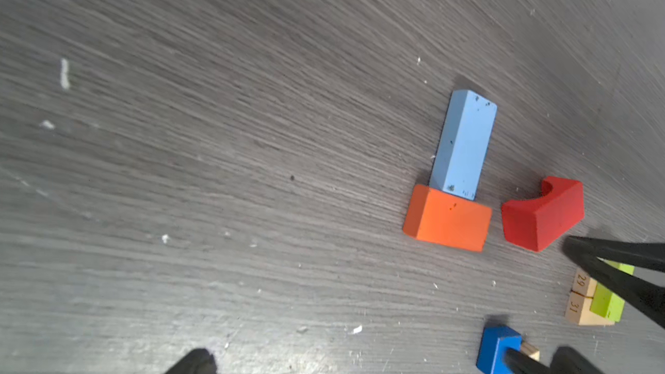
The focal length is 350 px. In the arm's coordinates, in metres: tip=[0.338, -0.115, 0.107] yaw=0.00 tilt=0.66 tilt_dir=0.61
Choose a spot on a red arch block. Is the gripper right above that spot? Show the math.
Red arch block: at (542, 217)
Going straight down, the gripper lands at: (273, 261)
Offset right in the image ≈ 0.181 m
Offset up in the image ≈ 0.005 m
Image right, in the arm's axes = (cos(yaw), sin(yaw)) = (cos(0.00), sin(0.00)) = (1.000, 0.000)
Image up, in the arm's axes = (-sin(yaw), cos(yaw)) = (0.000, 1.000)
Move = offset right · image right + offset up · image up = 0.181 · (1.000, 0.000) + 0.005 · (0.000, 1.000) = (0.181, 0.005) m
Target = tip + move = (0.338, -0.115) + (0.181, 0.005) = (0.519, -0.110) m
Distance to move = √(0.181² + 0.005²) = 0.181 m
Lined up (within 0.02 m)? 0.181 ≥ 0.02, so no
